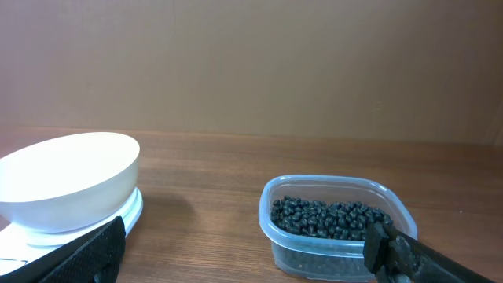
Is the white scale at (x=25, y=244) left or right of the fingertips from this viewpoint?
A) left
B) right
A
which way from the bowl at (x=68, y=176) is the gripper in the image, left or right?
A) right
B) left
A
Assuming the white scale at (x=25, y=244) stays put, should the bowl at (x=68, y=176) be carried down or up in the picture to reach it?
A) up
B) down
B
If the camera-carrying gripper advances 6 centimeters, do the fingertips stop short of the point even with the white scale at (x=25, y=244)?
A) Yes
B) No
A
